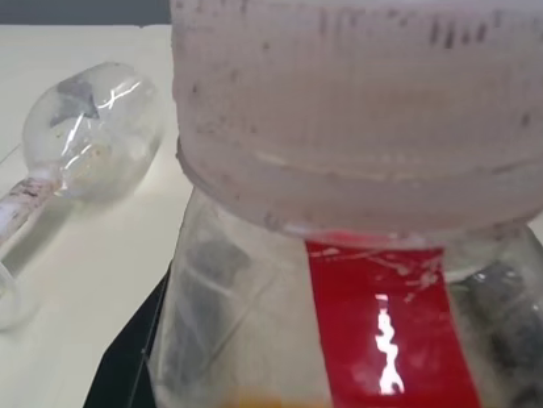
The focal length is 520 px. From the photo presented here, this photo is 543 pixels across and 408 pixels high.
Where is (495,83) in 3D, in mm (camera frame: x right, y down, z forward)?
(27, -15, 62)

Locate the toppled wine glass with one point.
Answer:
[5, 208]

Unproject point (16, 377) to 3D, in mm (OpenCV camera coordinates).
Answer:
(-113, 77, 234)

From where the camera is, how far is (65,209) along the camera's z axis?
0.335 m

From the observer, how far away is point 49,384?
22.9 cm

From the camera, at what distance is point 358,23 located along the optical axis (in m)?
0.062

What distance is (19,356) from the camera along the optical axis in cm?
24.3

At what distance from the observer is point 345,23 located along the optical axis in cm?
6.2

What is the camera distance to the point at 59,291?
0.906 feet

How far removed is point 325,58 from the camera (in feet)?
0.215

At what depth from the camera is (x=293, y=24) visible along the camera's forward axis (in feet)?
0.211

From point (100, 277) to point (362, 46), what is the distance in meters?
0.250

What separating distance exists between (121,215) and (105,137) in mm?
53
